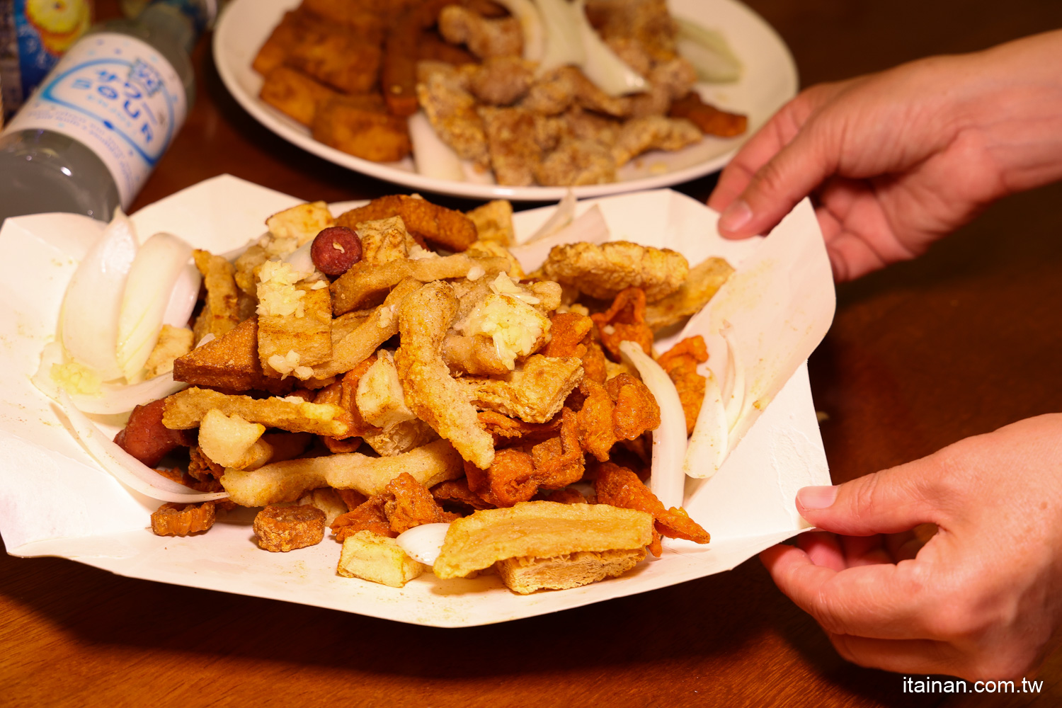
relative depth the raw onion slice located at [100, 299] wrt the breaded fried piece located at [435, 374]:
0.07m
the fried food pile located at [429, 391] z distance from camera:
0.44m
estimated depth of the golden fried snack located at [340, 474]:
0.47m
